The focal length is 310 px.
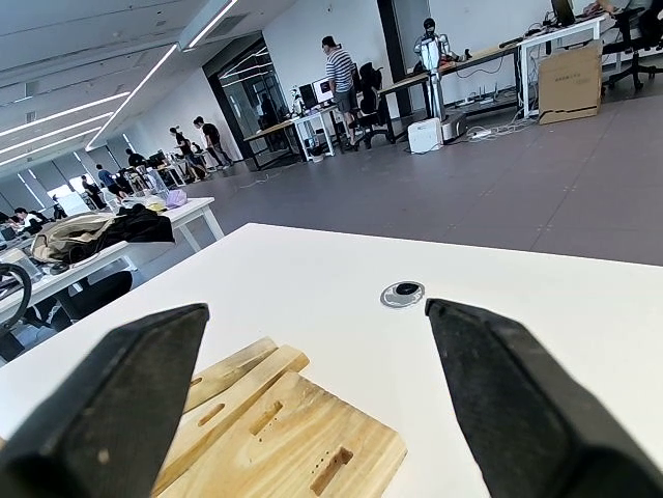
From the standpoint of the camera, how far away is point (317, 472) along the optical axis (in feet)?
0.684

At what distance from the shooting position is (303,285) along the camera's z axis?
52.4 centimetres

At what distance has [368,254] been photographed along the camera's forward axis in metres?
0.528

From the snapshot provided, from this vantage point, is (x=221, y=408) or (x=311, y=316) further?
(x=311, y=316)

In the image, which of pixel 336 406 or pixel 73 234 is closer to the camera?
pixel 336 406

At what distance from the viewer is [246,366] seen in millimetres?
342

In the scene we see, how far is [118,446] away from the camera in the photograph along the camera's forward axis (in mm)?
60

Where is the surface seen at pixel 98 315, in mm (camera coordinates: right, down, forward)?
(-553, 94, 771)

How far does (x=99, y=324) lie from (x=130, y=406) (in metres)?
0.812

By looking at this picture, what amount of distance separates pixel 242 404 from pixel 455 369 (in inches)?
9.47

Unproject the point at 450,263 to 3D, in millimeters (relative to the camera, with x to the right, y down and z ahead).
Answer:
(170, -19, 428)

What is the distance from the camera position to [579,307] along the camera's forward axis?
0.995 feet

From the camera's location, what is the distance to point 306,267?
0.577 metres

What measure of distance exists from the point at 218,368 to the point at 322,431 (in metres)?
0.174

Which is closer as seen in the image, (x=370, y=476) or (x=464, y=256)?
(x=370, y=476)

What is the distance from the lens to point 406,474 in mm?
221

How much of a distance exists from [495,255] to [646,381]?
0.202 meters
